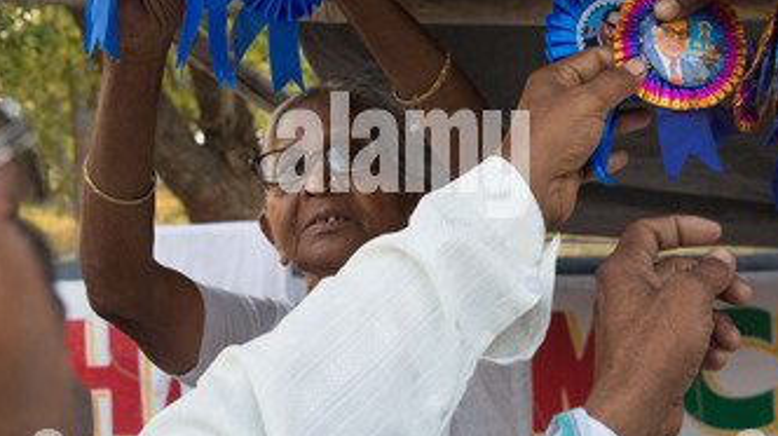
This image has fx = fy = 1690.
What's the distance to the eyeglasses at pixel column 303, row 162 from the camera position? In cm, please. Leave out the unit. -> 178.1
